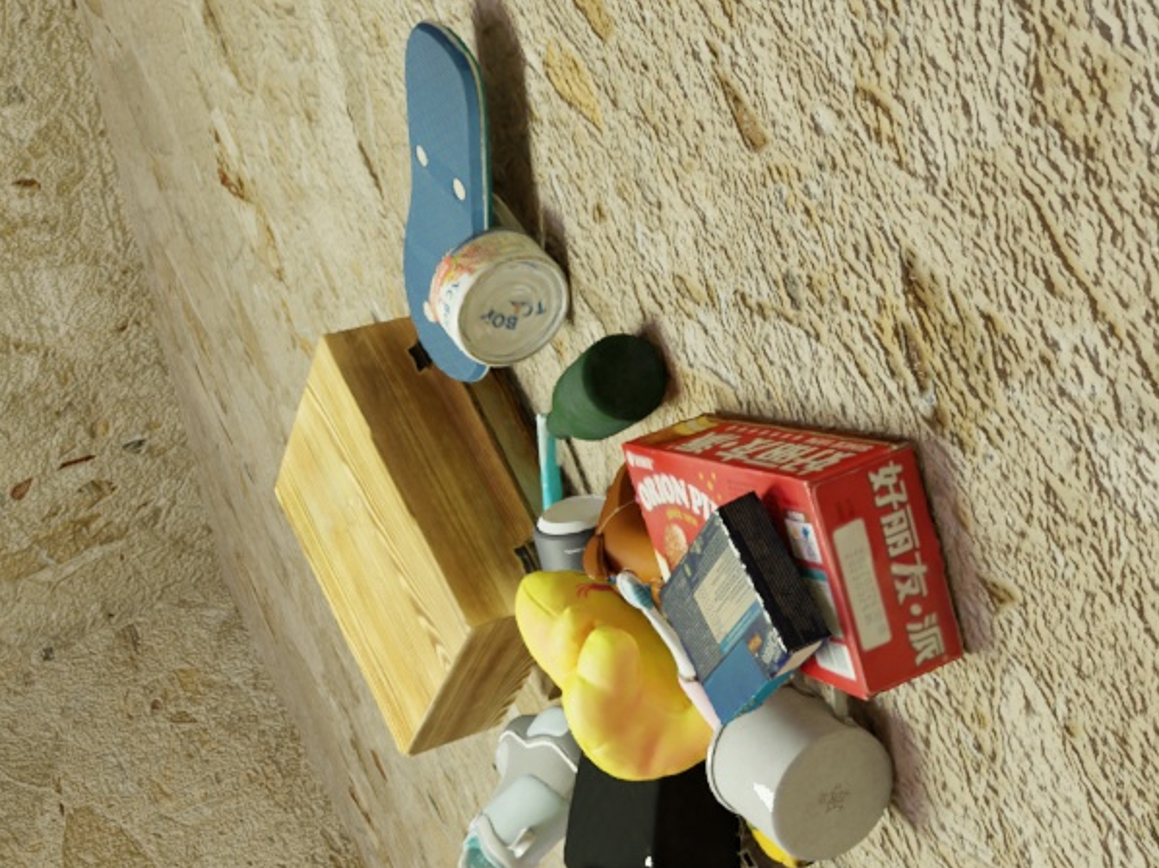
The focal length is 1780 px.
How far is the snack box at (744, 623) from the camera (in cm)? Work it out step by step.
Edges: (701, 527), (784, 684)
Physical span across the line of sight ≈ 9.0 cm
Span in pixels = √((784 − 701)² + (684 − 527)²) = 178 px
Distance from the camera = focal length × physical span / span in pixels = 1780 × 9.0 / 178 = 90.0 cm
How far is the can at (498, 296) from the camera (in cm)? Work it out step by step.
Edges: (458, 247), (542, 348)
Physical span across the line of sight ≈ 8.7 cm
Span in pixels = √((542 − 458)² + (348 − 247)²) = 131 px
Distance from the camera = focal length × physical span / span in pixels = 1780 × 8.7 / 131 = 118.2 cm
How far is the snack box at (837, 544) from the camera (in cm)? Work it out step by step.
Edges: (622, 445), (959, 657)
Physical span across the line of sight ≈ 20.9 cm
Span in pixels = √((959 − 622)² + (657 − 445)²) = 398 px
Distance from the camera = focal length × physical span / span in pixels = 1780 × 20.9 / 398 = 93.5 cm
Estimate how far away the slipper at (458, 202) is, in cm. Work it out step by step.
Edges: (449, 30), (449, 376)
Physical span across the line of sight ≈ 23.9 cm
Span in pixels = 376 − 30 = 346 px
Distance from the camera = focal length × physical span / span in pixels = 1780 × 23.9 / 346 = 123.0 cm
